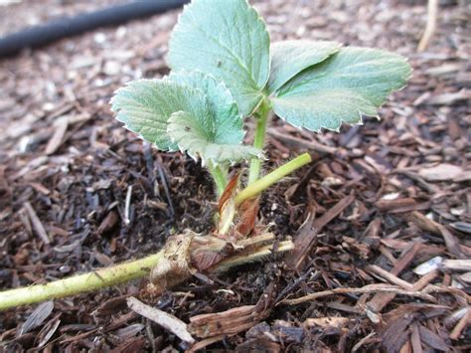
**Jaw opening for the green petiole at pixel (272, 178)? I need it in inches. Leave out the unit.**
0.1

